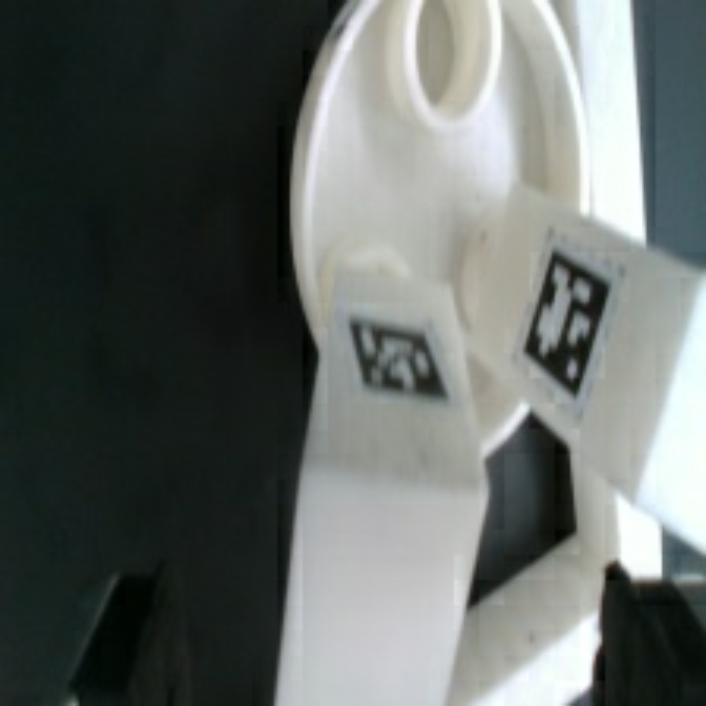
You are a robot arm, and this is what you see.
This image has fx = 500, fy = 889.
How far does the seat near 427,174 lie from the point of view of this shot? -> 183 mm.
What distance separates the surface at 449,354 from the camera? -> 121 mm.
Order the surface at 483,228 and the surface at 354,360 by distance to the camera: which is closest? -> The surface at 354,360.
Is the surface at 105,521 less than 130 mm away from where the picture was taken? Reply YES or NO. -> NO.
